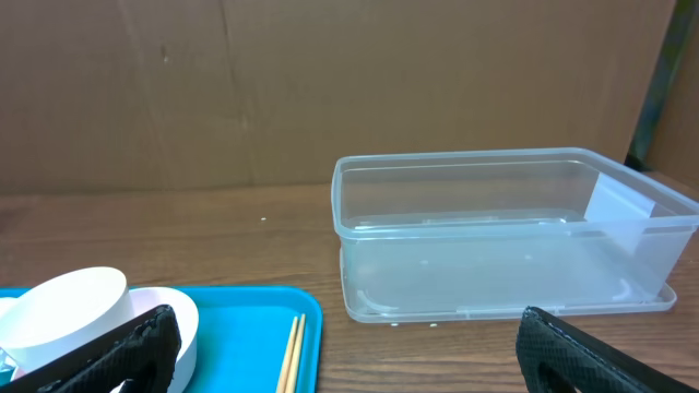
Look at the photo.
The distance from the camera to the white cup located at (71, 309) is 9.5 in.
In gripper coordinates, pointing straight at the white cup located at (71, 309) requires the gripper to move down.
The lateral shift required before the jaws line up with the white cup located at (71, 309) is 7.5 in left.
